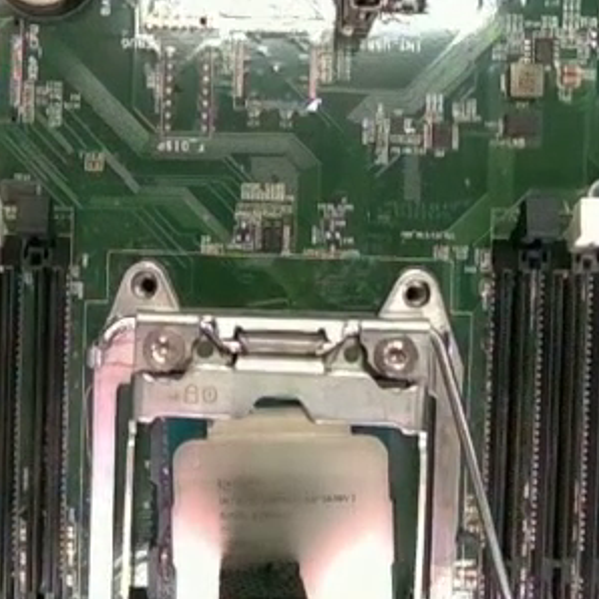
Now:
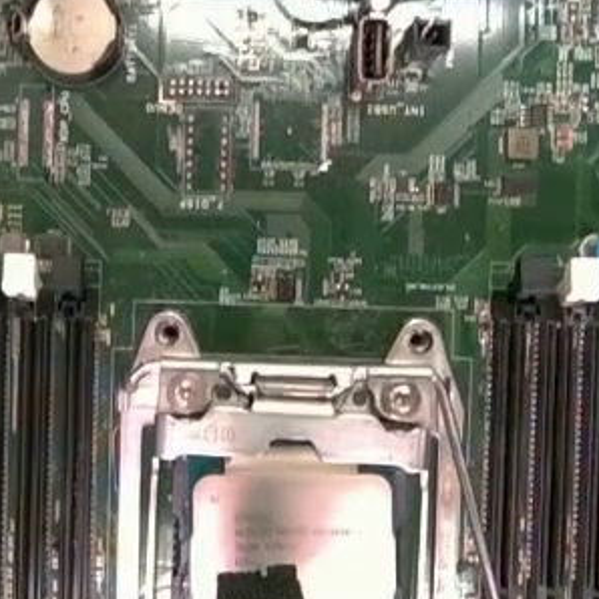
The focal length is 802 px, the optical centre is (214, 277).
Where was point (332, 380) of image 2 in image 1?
[322, 336]
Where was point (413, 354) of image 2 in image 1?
[408, 308]
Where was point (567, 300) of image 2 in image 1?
[576, 245]
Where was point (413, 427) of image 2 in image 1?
[409, 384]
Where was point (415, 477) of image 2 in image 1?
[412, 439]
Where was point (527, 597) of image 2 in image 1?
[532, 570]
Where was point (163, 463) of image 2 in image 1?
[140, 426]
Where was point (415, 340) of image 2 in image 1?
[411, 293]
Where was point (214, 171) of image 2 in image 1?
[194, 111]
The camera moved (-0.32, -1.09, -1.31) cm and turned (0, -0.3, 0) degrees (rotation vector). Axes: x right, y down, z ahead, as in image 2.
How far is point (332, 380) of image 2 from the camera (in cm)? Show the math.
Match in image 1: (322, 336)
Lens distortion: small
With the camera's turn undone = (322, 336) rotated by (0, 0.3, 0) degrees = (326, 336)
Disparity in y = 336 - 380 = -44 px
Pixels from centre = 336 - 277 = 59 px
Depth = (focal length · move down - pixels from centre · move ahead) / disparity = (802 · (-1.09) - 59 · (-1.31)) / (-44) = (-874.18 - (-77.29)) / (-44) = -796.89 / (-44) = 18.1 cm
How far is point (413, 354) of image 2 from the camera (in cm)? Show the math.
Match in image 1: (408, 308)
Lens distortion: small
With the camera's turn undone = (408, 308) rotated by (0, 0.3, 0) degrees = (412, 308)
Disparity in y = 308 - 354 = -46 px
Pixels from centre = 308 - 277 = 31 px
Depth = (focal length · move down - pixels from centre · move ahead) / disparity = (802 · (-1.09) - 31 · (-1.31)) / (-46) = (-874.18 - (-40.61)) / (-46) = -833.57 / (-46) = 18.1 cm
